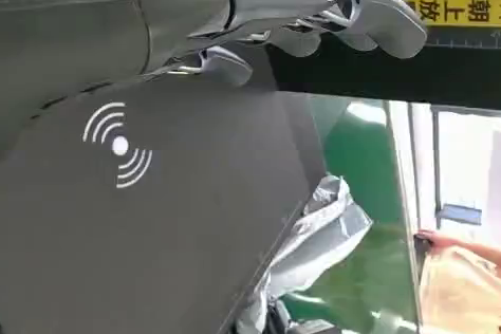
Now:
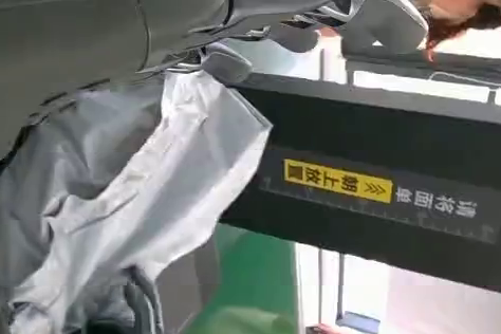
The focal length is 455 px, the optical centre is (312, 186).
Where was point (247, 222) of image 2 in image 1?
[344, 88]
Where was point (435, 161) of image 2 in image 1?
out of view
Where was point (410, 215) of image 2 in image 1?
out of view
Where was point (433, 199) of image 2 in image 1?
out of view
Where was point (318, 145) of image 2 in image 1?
out of view
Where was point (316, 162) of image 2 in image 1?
out of view
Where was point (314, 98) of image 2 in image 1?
out of view
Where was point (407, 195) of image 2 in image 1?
out of view
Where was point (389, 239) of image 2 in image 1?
out of view
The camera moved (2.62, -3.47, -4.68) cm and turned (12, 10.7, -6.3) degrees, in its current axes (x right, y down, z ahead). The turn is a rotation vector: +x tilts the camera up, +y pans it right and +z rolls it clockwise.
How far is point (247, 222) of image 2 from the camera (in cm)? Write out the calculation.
Same point in image 1: (344, 88)
Lens distortion: small
With the camera's turn undone = (344, 88) rotated by (-12, -10.7, 6.3) degrees = (264, 184)
Shift in y = 184 - 222 = -38 px
Pixels from centre = 184 - 186 = -2 px
Depth = (focal length · move down - pixels from centre · move ahead) / shift = (455 · (-3.47) - (-2) · (-4.68)) / (-38) = (-1578.85 - 9.36) / (-38) = -1588.21 / (-38) = 41.8 cm
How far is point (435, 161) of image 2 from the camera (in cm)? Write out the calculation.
Same point in image 1: out of view, so can't triangulate
Estimated depth ≈ 31.3 cm
